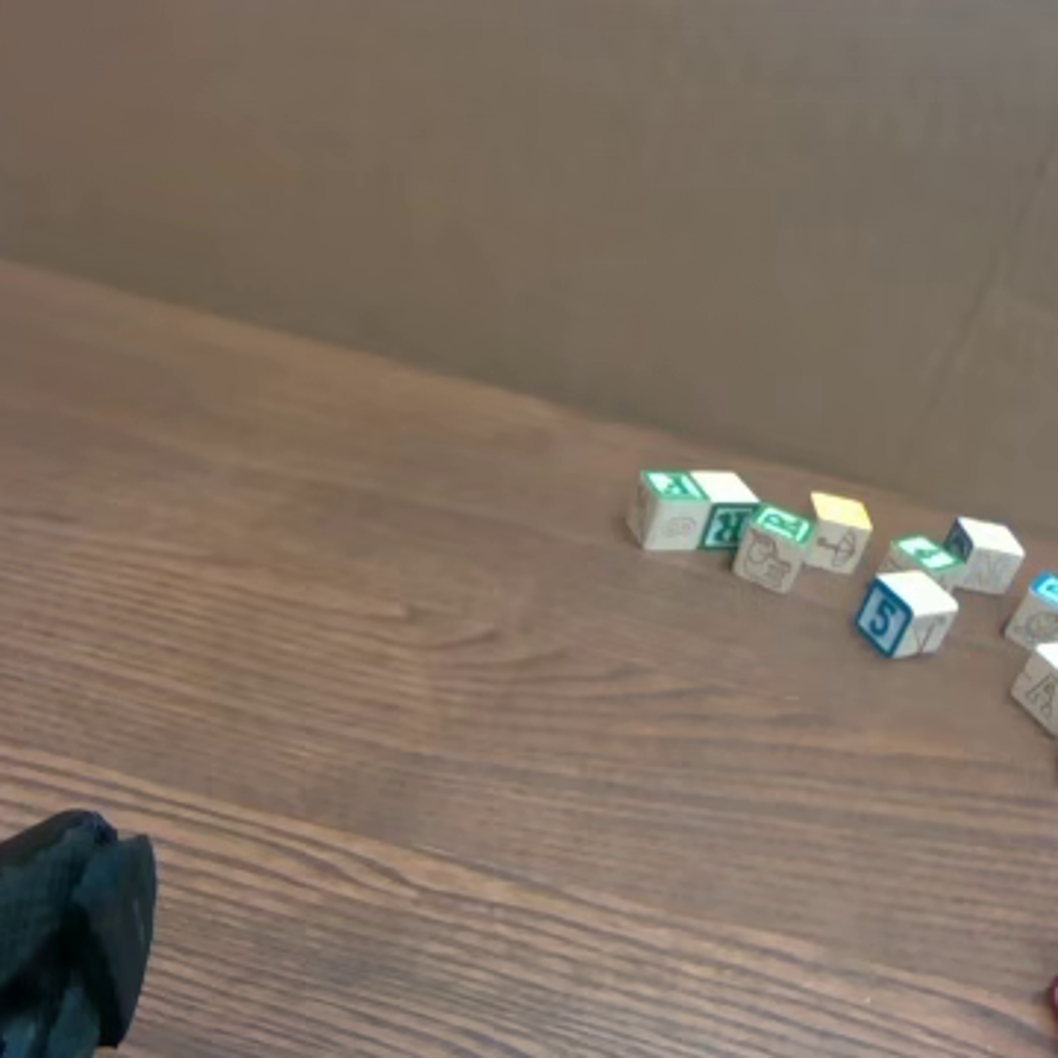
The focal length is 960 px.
width (the ball block near x=903, y=618) = 4.0 centimetres.
